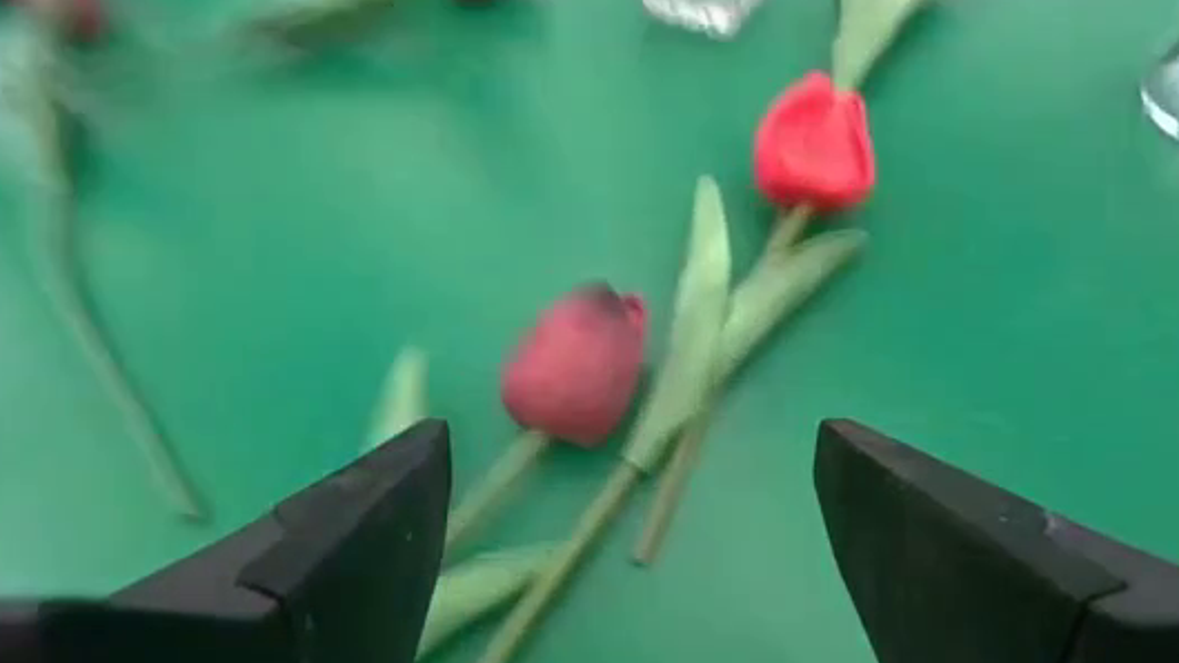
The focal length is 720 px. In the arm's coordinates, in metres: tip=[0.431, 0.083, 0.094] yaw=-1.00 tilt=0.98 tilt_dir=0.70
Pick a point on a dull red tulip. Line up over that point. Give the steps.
Dull red tulip: at (577, 363)
Spot straight below the gripper: (681, 604)
Error right in the image ~ -0.020 m
Error up in the image ~ 0.052 m
Image right, in the arm's axes = (cos(yaw), sin(yaw)) = (cos(-1.00), sin(-1.00)) = (0.540, -0.841)
Image up, in the arm's axes = (-sin(yaw), cos(yaw)) = (0.841, 0.540)
Move = error right * image right + error up * image up = -0.020 * (0.540, -0.841) + 0.052 * (0.841, 0.540) = (0.033, 0.045) m
Target = tip + move = (0.431, 0.083) + (0.033, 0.045) = (0.464, 0.128) m
Distance to move = sqrt(0.033**2 + 0.045**2) = 0.056 m
Lined up before moving (within 0.02 m)? 0.056 >= 0.02, so no
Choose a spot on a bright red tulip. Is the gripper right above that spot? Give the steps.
Bright red tulip: at (817, 145)
Spot straight below the gripper: (681, 604)
Error right in the image ~ 0.056 m
Error up in the image ~ 0.128 m
Image right, in the arm's axes = (cos(yaw), sin(yaw)) = (cos(-1.00), sin(-1.00)) = (0.540, -0.841)
Image up, in the arm's axes = (-sin(yaw), cos(yaw)) = (0.841, 0.540)
Move = error right * image right + error up * image up = 0.056 * (0.540, -0.841) + 0.128 * (0.841, 0.540) = (0.138, 0.022) m
Target = tip + move = (0.431, 0.083) + (0.138, 0.022) = (0.569, 0.105) m
Distance to move = sqrt(0.138**2 + 0.022**2) = 0.140 m
Lined up (within 0.02 m)? 0.140 >= 0.02, so no
